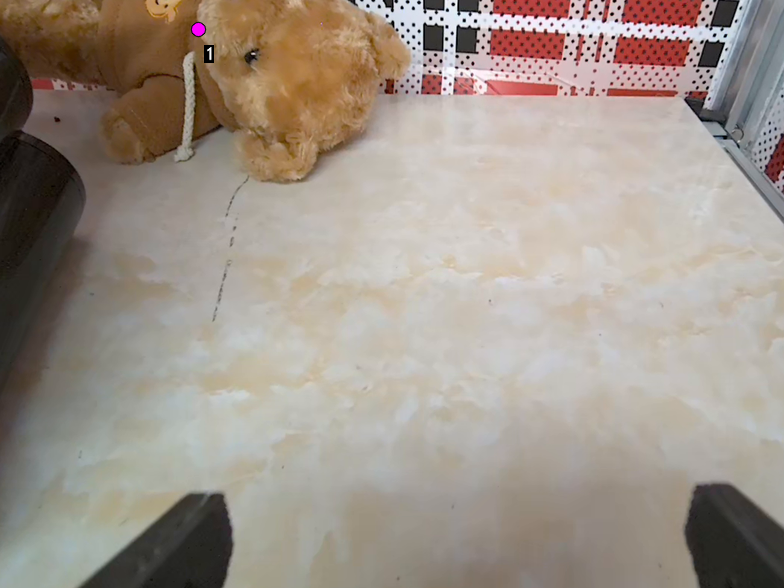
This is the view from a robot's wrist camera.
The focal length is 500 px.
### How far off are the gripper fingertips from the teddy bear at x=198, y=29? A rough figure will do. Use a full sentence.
The gap from the gripper tips to the teddy bear at x=198, y=29 is around 13 in.

